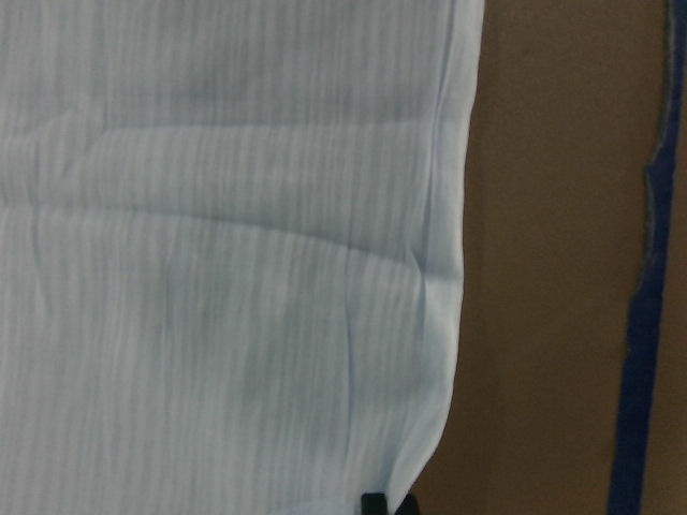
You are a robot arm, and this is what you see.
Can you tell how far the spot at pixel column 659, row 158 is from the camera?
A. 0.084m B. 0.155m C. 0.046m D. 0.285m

B

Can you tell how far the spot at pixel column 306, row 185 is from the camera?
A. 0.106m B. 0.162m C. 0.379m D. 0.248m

B

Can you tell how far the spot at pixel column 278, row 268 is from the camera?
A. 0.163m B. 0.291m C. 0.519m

A

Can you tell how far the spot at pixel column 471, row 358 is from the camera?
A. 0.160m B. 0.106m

A

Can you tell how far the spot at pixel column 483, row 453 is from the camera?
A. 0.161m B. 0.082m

A

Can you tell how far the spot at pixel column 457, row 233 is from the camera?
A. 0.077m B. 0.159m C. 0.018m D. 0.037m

B

